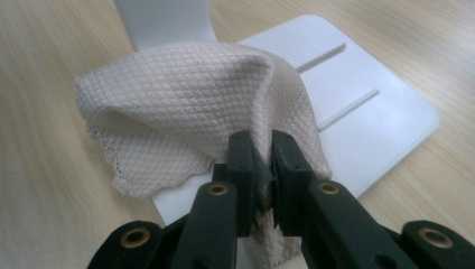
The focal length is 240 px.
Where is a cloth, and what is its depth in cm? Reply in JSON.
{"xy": [185, 101], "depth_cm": 9.5}
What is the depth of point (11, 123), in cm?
15.1
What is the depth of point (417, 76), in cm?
18.9
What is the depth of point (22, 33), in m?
0.196
